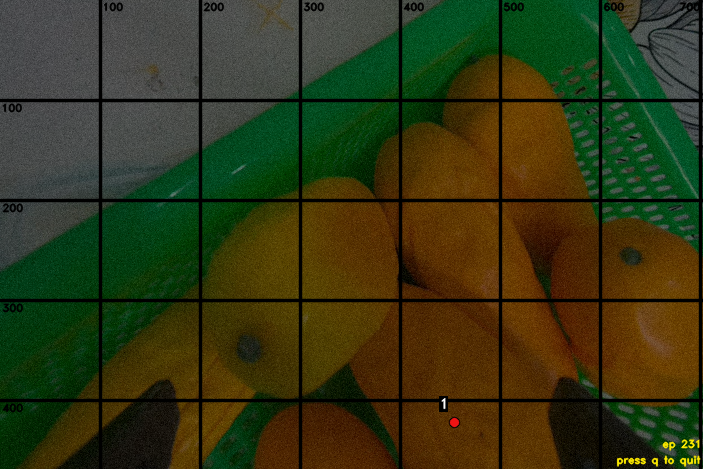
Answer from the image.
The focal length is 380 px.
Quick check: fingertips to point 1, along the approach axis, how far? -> Looking down the gripper's axis, the fingertips are behind point 1 by 20 mm.
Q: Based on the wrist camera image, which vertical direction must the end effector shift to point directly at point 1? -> Going by the hand-eye camera, the hand must shift toward point 1 down.
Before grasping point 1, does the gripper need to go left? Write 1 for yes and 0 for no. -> 0
